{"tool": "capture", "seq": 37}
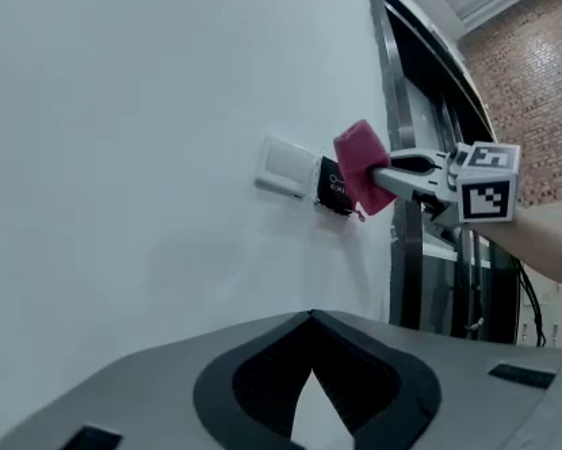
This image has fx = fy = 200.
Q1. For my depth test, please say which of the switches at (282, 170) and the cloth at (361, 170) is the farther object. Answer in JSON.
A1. {"value": "switches"}

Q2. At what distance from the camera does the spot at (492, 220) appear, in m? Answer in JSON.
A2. {"value_m": 0.154}

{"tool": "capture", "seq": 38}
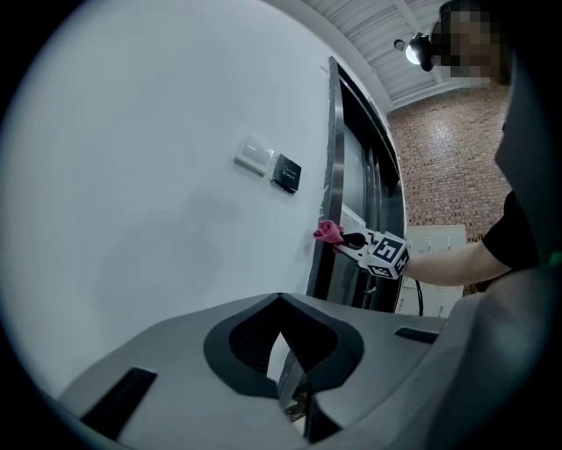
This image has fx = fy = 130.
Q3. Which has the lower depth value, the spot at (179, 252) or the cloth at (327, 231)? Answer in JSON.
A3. {"value": "spot at (179, 252)"}

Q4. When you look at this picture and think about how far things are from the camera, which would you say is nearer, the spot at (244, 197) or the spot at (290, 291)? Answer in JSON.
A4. {"value": "spot at (244, 197)"}

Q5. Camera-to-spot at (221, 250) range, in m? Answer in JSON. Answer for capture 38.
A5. {"value_m": 0.258}

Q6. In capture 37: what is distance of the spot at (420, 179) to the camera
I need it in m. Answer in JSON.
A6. {"value_m": 0.213}

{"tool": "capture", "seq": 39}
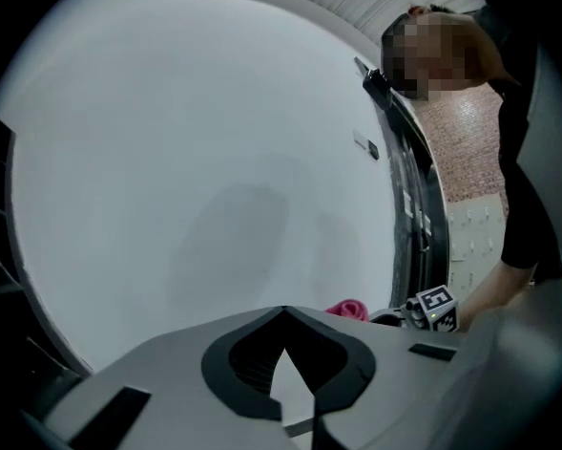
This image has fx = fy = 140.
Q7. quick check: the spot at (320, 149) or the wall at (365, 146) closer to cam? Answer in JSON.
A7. {"value": "spot at (320, 149)"}

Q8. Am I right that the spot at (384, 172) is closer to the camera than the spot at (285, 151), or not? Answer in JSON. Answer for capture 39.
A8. {"value": false}

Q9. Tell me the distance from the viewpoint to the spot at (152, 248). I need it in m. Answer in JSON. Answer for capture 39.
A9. {"value_m": 0.237}

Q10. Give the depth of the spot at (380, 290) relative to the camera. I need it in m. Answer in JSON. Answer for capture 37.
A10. {"value_m": 0.367}

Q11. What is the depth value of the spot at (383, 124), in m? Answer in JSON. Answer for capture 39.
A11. {"value_m": 0.749}

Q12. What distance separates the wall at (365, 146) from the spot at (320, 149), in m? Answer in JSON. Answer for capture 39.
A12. {"value_m": 0.332}

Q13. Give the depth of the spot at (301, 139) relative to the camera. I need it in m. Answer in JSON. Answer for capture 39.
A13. {"value_m": 0.439}

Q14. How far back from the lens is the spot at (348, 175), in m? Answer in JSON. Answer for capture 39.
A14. {"value_m": 0.502}

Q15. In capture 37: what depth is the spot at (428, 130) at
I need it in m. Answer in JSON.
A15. {"value_m": 0.979}

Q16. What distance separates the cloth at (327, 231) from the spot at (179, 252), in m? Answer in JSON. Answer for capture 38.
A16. {"value_m": 0.352}

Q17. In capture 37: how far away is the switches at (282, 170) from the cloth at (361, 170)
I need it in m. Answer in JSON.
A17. {"value_m": 0.118}

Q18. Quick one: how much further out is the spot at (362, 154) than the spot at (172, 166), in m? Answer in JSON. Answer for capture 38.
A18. {"value_m": 1.052}

